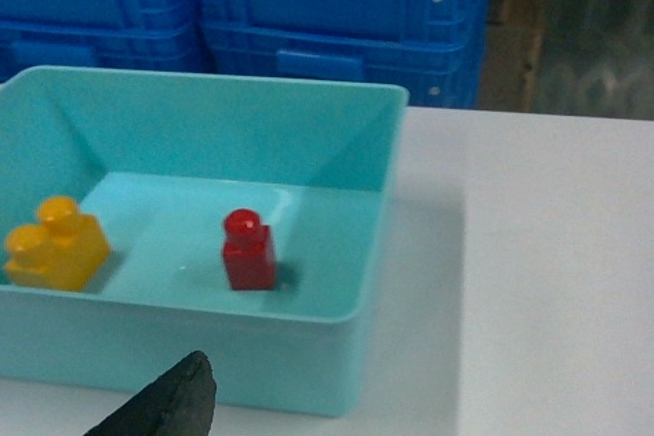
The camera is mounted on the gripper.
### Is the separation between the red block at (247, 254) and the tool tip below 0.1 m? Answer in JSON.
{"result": false}

